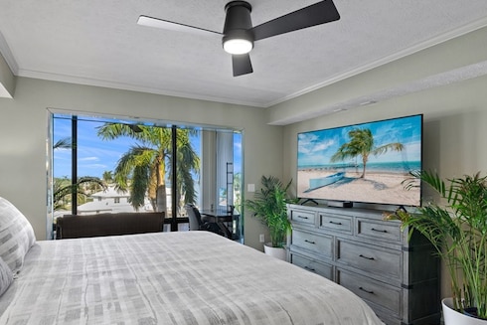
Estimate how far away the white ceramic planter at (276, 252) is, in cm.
437.1
